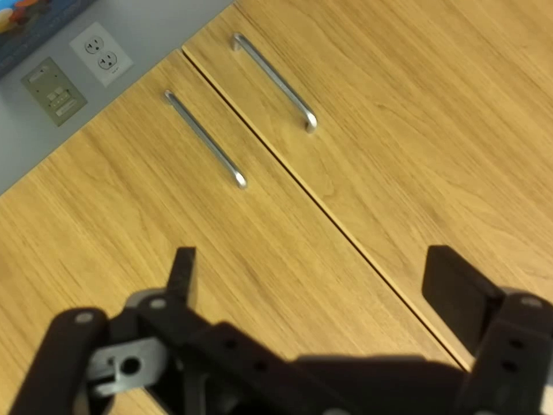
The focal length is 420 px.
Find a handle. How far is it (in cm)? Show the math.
Location: (206, 139)
Edges: (167, 90), (246, 186)
Apparent size = sqrt((246 - 167)^2 + (186 - 90)^2) = 124 px
Physical size ≈ 11.4 cm
Depth = focal length * physical size / apparent size = 420 * 11.4 / 124 = 38.6 cm
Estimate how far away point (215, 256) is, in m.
0.364
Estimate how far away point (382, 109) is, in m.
0.364
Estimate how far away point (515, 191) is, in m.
0.342
